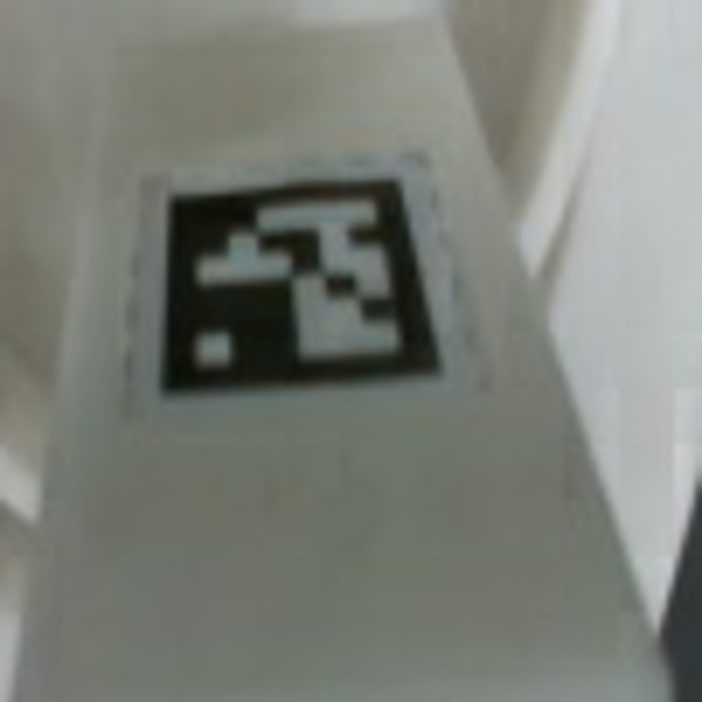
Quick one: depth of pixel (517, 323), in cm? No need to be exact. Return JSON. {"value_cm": 9}
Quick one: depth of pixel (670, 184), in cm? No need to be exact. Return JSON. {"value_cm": 13}
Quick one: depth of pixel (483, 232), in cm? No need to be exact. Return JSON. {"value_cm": 9}
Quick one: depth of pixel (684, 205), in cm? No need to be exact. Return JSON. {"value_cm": 13}
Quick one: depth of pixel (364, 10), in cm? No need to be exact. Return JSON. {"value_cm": 14}
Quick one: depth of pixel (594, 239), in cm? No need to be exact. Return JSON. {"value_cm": 13}
